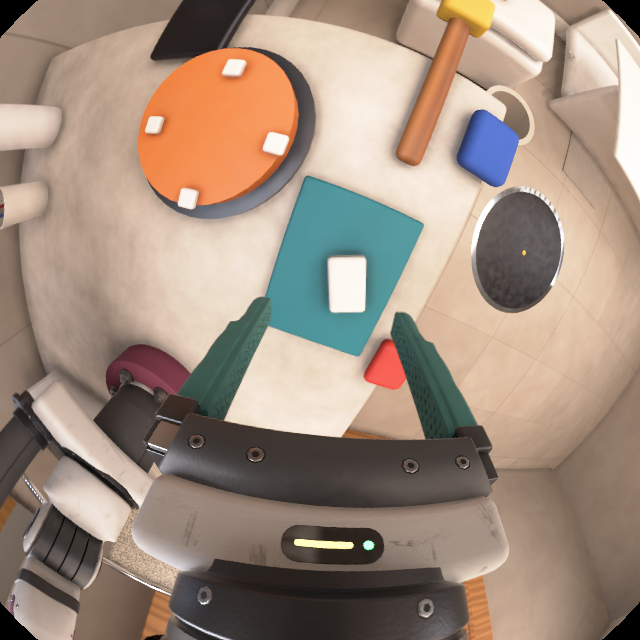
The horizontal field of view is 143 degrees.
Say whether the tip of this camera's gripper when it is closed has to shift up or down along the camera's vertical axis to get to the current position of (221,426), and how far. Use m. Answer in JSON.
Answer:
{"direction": "down", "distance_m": 0.030}

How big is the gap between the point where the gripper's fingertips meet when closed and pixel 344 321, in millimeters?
100

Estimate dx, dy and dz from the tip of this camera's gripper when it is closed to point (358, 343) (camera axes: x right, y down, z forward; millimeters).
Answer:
(34, 28, 109)

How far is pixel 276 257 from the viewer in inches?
9.77

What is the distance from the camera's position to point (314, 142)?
0.196 meters

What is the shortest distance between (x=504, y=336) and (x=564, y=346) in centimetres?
66.9

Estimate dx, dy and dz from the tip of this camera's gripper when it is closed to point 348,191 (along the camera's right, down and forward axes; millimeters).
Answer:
(17, -112, 41)

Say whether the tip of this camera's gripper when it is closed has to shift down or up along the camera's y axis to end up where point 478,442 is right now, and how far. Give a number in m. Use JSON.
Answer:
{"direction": "down", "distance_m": 0.043}

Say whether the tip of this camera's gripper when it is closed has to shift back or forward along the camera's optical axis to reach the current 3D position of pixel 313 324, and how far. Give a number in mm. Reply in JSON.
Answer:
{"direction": "forward", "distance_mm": 102}

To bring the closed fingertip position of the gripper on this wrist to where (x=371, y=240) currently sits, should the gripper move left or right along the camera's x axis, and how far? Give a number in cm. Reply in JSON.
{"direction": "right", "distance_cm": 4.0}

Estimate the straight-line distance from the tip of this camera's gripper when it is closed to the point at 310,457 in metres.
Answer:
0.120

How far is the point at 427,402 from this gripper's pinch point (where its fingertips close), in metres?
0.089

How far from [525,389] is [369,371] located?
1879mm

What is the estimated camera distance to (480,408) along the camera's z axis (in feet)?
4.876

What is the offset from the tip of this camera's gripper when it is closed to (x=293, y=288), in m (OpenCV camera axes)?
(-0.034, -0.029, 0.085)

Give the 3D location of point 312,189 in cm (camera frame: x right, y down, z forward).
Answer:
(-0.7, -11.7, 21.0)

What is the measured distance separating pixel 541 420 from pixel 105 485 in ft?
8.899

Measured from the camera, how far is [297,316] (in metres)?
0.267

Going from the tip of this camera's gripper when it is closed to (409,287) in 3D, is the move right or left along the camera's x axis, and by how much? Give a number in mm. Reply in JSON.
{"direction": "right", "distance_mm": 84}

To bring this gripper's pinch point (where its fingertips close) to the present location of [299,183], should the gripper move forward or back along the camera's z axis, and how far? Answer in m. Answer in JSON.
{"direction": "forward", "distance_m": 0.047}
